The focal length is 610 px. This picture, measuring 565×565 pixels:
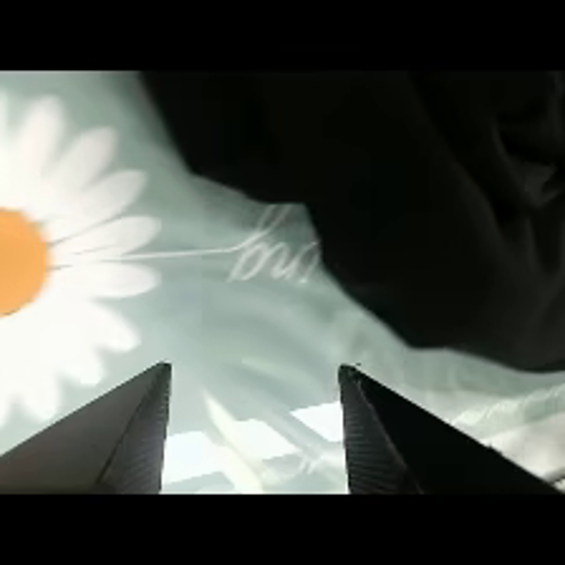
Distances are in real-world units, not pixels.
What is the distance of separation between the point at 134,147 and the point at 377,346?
0.525 feet

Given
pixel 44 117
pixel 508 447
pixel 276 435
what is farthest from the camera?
pixel 508 447

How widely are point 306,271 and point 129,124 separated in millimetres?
103

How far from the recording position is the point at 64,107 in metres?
0.211

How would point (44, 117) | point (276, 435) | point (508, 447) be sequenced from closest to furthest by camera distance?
point (44, 117) → point (276, 435) → point (508, 447)

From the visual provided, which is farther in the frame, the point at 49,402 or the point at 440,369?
the point at 440,369

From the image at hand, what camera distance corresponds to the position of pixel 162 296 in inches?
9.58

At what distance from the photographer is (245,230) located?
0.845 ft

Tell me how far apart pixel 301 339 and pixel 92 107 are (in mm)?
137

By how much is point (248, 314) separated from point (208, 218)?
4.7cm

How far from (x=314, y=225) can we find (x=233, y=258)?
0.142 ft

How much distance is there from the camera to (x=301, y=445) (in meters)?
0.300

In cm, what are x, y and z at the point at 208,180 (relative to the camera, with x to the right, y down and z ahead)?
(-2.2, -4.5, 24.4)

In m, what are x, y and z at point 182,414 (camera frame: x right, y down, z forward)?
(-0.034, 0.053, 0.260)

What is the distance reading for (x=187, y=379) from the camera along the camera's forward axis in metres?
0.258

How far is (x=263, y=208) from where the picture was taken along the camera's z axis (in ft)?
0.853

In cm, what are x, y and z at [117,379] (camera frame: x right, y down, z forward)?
(-5.8, 3.5, 24.0)

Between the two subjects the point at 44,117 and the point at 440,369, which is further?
the point at 440,369

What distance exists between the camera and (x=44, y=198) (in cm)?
21.2

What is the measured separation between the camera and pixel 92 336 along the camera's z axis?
231 mm

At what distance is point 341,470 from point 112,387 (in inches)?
5.51

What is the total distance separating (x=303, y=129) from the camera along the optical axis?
0.853 feet

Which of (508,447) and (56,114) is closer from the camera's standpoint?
(56,114)
